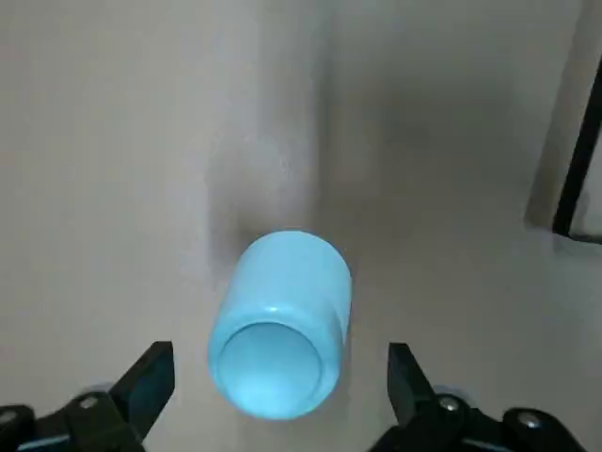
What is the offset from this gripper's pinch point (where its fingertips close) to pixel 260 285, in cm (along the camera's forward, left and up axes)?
(0.1, 1.0, 2.7)

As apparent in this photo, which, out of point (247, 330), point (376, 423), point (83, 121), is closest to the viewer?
point (247, 330)

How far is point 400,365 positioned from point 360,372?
0.122 metres

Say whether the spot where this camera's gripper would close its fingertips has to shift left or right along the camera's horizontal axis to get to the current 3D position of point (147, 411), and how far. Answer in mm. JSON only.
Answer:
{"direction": "left", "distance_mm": 42}

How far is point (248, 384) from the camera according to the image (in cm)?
14.6

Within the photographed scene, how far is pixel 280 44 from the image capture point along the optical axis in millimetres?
193

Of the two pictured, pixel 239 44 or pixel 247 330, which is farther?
pixel 239 44

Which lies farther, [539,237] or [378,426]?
[378,426]

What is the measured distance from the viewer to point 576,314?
0.706 ft

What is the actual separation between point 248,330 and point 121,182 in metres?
0.133

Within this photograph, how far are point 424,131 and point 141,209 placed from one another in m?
0.170

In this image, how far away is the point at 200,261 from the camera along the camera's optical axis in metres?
0.224

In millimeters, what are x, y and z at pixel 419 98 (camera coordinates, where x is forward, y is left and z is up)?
(195, -63, 71)

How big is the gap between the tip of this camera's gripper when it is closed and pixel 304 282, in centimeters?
3.0

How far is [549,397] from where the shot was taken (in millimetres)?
228

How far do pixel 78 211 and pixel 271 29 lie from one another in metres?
0.156

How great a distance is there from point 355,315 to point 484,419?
5.04 inches

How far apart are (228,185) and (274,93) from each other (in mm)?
57

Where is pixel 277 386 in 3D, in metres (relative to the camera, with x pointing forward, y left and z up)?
(0.146, 0.010, -0.062)

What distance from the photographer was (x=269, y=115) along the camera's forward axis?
202 millimetres

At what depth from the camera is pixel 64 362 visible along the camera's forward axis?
24.7 centimetres

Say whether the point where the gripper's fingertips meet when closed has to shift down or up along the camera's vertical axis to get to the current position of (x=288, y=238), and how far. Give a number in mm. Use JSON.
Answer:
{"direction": "up", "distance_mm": 46}

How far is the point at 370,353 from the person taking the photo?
230mm

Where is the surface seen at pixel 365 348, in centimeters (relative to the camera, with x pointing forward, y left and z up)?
(23.0, -4.0, -7.4)

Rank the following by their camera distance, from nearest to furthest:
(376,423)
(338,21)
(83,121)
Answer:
(338,21)
(83,121)
(376,423)

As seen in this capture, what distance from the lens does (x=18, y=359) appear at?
9.79 inches
